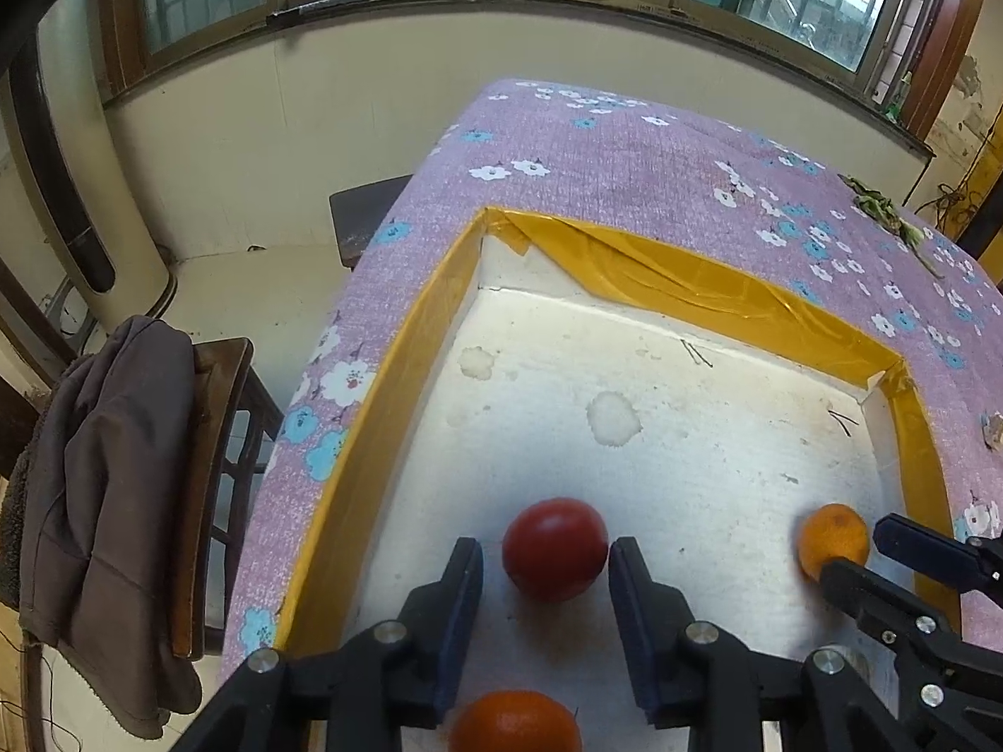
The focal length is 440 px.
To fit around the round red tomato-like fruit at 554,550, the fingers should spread 3.1 centimetres.
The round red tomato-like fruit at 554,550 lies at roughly 11.2 centimetres from the camera.
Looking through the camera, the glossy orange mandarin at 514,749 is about 8.2 centimetres away.
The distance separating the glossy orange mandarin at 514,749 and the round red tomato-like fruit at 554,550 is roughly 5.3 centimetres.
